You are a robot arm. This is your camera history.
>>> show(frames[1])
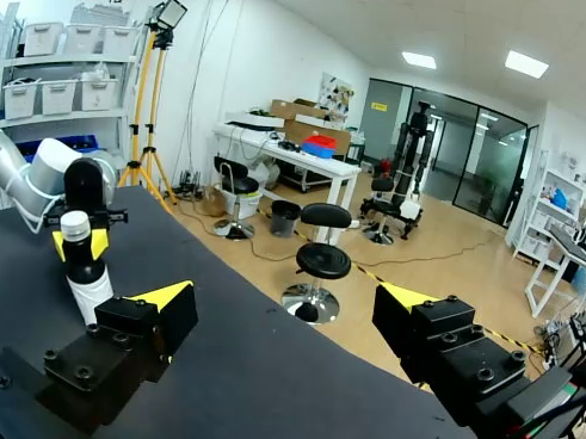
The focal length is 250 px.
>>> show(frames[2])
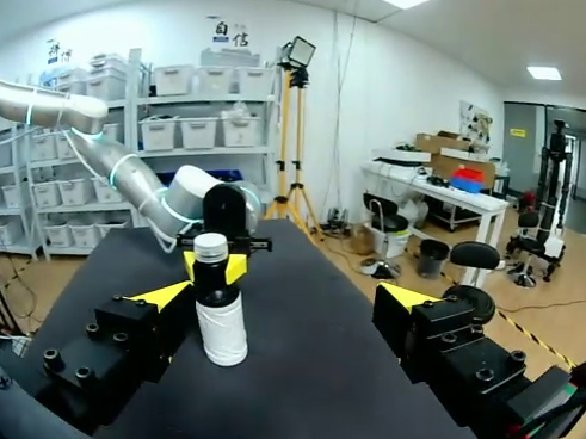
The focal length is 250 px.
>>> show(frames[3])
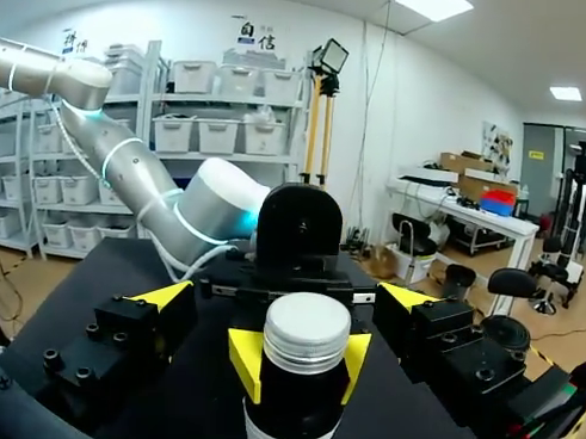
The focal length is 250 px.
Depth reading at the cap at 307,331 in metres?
0.1 m

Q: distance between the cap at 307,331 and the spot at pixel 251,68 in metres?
1.9 m

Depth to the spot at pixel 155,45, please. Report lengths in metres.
1.2 m

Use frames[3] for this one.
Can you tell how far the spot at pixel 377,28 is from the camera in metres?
2.1 m

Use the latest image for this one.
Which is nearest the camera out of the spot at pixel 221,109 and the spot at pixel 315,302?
the spot at pixel 315,302

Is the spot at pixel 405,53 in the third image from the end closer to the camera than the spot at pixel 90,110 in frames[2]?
no

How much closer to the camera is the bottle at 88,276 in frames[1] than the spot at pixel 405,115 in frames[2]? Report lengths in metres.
2.6 m

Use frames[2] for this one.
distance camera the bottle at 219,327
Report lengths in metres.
0.3 m

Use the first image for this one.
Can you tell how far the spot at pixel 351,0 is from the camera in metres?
2.0 m

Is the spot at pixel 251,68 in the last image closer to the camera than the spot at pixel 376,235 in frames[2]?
yes

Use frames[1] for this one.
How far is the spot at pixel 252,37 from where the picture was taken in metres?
2.4 m

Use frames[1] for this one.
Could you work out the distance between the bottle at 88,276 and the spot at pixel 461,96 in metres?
6.0 m

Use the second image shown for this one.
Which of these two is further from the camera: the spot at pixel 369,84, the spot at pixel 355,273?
the spot at pixel 369,84

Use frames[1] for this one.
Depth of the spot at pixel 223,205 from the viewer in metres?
2.4 m

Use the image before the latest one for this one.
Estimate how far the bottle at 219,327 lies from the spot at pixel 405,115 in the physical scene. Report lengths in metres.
3.3 m

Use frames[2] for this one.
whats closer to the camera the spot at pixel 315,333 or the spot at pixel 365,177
the spot at pixel 315,333

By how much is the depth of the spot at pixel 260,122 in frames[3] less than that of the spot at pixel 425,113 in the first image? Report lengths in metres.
0.9 m

